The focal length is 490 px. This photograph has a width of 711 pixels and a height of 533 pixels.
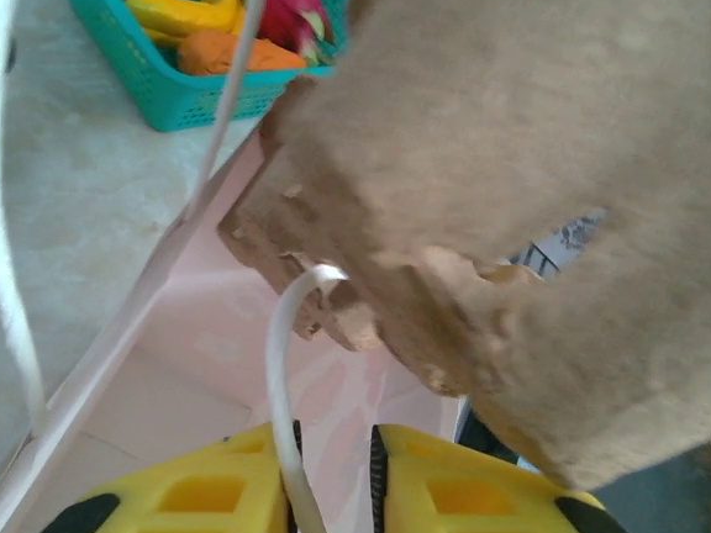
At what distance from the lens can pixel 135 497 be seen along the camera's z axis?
0.06 m

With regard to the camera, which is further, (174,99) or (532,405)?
(174,99)

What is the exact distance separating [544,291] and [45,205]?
43.7 centimetres

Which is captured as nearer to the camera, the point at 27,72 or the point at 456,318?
the point at 456,318

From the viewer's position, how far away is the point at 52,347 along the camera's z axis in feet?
1.12

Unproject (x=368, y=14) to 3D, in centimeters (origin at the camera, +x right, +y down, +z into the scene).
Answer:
(0.1, -2.9, 5.6)

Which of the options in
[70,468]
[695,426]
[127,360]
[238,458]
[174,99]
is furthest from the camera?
[174,99]

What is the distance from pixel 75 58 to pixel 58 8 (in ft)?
0.24

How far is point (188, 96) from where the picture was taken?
1.419 feet

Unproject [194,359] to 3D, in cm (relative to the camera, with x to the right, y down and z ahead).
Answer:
(-13.2, 7.6, 39.2)

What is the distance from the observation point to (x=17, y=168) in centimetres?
39.1

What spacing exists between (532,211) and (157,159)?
0.48 m

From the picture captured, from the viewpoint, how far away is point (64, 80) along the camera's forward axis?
45.8 centimetres

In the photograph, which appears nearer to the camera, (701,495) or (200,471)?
(200,471)

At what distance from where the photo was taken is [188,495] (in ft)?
0.23

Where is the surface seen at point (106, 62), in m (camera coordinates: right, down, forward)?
(-0.262, -0.216, 0.498)

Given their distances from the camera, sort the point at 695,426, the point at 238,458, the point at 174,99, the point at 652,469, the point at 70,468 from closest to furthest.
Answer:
the point at 695,426
the point at 238,458
the point at 70,468
the point at 174,99
the point at 652,469

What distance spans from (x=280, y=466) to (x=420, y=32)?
0.06 metres

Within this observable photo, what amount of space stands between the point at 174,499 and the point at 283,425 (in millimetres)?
20

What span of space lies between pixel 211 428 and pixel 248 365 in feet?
0.19

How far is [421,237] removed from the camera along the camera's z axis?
0.199 ft

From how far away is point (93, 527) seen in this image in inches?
2.21

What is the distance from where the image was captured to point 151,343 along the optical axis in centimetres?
38.1
